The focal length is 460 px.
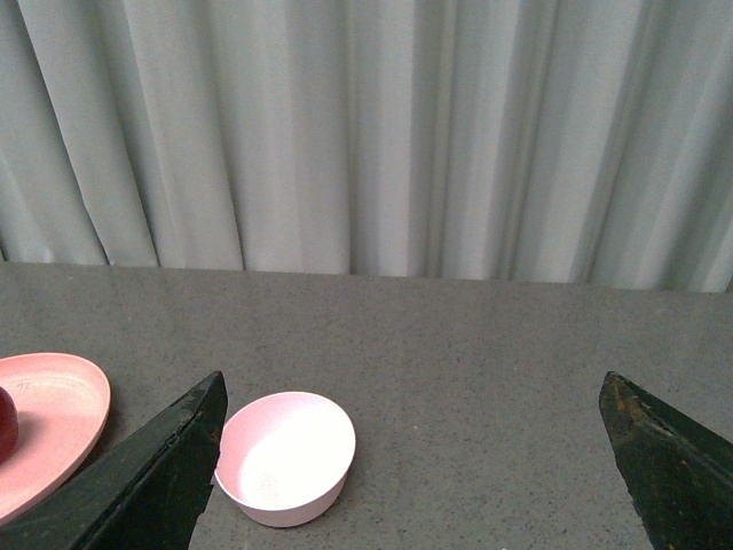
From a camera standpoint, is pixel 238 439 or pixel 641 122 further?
pixel 641 122

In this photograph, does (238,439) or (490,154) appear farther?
(490,154)

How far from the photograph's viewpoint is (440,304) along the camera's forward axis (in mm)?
659

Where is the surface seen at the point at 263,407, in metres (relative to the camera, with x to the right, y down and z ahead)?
(-0.100, 0.123, 0.443)

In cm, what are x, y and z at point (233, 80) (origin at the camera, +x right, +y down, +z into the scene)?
(-18.0, -26.8, 60.8)

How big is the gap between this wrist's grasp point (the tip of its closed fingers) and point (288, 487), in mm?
351

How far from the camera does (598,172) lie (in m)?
0.627

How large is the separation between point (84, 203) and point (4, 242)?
20.4cm

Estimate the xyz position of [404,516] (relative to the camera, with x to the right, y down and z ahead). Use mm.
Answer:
(32, 198, 380)

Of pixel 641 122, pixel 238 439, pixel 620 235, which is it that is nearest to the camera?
pixel 238 439

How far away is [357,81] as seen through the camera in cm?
61.4

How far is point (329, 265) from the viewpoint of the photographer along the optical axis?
0.737m

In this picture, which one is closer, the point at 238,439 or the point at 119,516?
the point at 119,516

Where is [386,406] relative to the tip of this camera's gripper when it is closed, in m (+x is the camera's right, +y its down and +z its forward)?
(0.013, 0.112, 0.387)

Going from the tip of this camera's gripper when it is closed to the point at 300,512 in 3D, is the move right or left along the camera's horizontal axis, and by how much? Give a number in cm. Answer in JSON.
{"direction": "left", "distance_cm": 6.1}

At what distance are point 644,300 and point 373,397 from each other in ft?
1.447

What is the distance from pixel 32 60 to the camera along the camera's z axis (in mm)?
596

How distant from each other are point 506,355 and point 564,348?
0.077 metres

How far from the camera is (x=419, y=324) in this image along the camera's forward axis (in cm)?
61.3

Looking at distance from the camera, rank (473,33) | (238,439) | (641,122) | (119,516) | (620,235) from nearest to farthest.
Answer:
1. (119,516)
2. (238,439)
3. (473,33)
4. (641,122)
5. (620,235)

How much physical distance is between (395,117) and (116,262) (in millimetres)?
516

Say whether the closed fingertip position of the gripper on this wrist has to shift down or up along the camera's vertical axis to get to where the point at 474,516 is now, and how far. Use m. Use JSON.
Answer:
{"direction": "down", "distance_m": 0.175}

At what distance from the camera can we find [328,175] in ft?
2.155

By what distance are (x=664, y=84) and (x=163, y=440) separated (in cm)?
72.4

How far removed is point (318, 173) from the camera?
0.653 meters

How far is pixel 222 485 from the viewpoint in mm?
376

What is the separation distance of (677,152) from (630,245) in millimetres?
150
